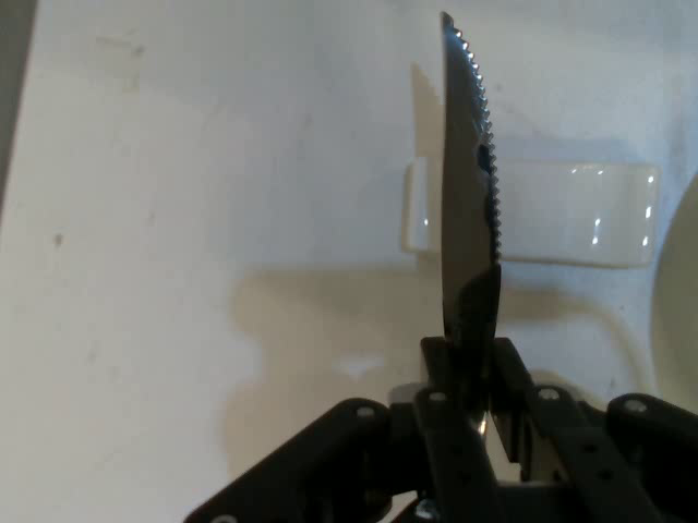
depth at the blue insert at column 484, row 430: no blue insert visible
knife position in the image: column 469, row 186
